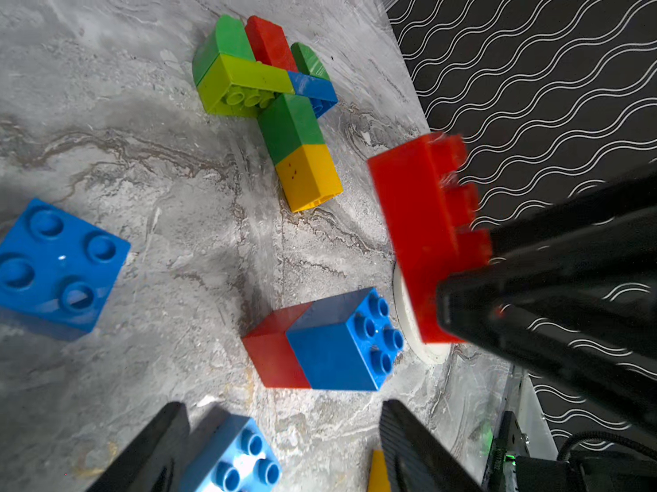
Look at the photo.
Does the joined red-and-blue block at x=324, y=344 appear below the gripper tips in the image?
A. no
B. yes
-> A
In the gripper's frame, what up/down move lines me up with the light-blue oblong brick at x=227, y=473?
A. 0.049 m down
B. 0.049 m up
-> A
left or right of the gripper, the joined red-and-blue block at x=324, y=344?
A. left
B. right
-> B
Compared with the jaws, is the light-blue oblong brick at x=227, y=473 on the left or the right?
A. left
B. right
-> A
